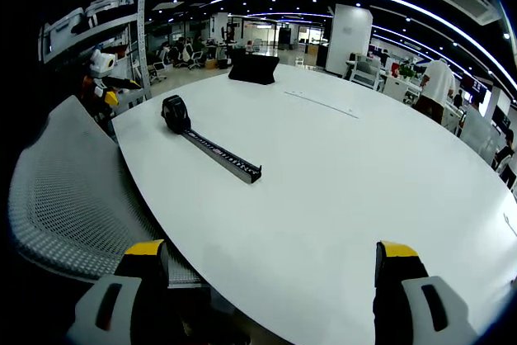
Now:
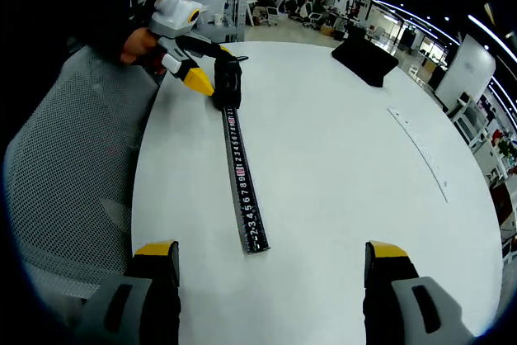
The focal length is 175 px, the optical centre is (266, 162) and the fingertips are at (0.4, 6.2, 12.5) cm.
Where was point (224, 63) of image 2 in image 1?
[167, 101]
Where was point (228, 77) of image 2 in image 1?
[175, 110]
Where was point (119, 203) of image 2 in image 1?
[132, 213]
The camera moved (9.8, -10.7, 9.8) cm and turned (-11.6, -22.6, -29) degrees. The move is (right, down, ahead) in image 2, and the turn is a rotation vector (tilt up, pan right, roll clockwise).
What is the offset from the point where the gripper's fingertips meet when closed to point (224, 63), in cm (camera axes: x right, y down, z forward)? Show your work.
Same point in image 1: (167, 101)
Lens distortion: too large to triangulate
Depth ≈ 25.2 cm
Right of the camera ≈ -7.0 cm
Down from the camera ≈ -16.3 cm
From the fingertips = (right, down, depth) − fingertips = (-7.0, -16.3, 25.2) − (0.4, 6.2, 12.5) = (-7.4, -22.5, 12.7) cm
Between the fingers? no
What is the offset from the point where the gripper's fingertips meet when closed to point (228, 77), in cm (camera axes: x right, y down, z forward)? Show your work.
Same point in image 1: (175, 110)
Lens distortion: too large to triangulate
Depth ≈ 25.9 cm
Right of the camera ≈ -6.2 cm
Down from the camera ≈ -13.8 cm
From the fingertips = (right, down, depth) − fingertips = (-6.2, -13.8, 25.9) − (0.4, 6.2, 12.5) = (-6.6, -20.0, 13.4) cm
Between the fingers? no
